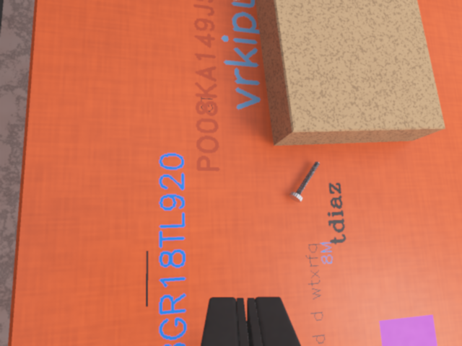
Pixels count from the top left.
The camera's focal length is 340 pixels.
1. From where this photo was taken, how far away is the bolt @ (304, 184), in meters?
Somewhere near 0.188 meters.
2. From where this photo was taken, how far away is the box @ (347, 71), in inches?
Roughly 7.2 inches from the viewpoint.
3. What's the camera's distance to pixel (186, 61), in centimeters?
It's about 19.0 centimeters away.
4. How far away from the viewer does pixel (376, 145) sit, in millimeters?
The depth is 211 millimeters.
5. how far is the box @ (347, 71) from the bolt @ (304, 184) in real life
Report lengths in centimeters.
About 6.5 centimeters apart.
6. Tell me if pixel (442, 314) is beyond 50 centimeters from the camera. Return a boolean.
False
